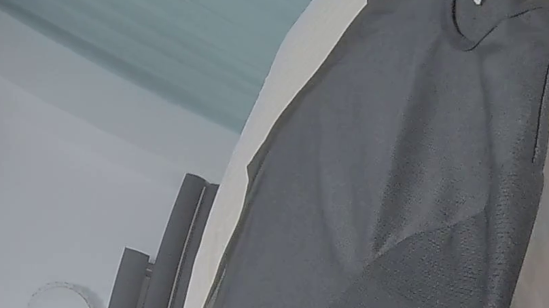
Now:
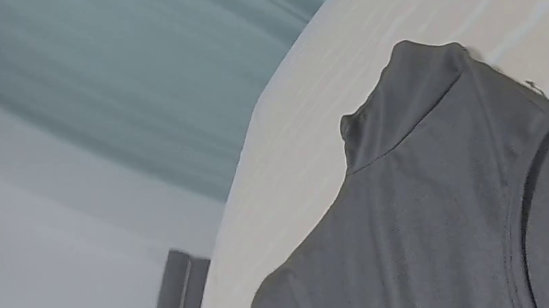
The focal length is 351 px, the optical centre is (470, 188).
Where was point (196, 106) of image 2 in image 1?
[226, 39]
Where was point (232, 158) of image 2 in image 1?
[254, 93]
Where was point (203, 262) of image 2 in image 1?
[215, 187]
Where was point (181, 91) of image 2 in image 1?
[212, 23]
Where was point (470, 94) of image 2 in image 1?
out of view
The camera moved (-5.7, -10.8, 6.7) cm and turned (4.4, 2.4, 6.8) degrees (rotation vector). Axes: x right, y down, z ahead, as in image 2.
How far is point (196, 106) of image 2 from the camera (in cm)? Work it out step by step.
Same point in image 1: (226, 39)
Lens distortion: too large to triangulate
Estimated depth ~ 167.5 cm
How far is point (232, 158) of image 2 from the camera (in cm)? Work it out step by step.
Same point in image 1: (254, 93)
Lens distortion: too large to triangulate
Estimated depth ~ 204.8 cm
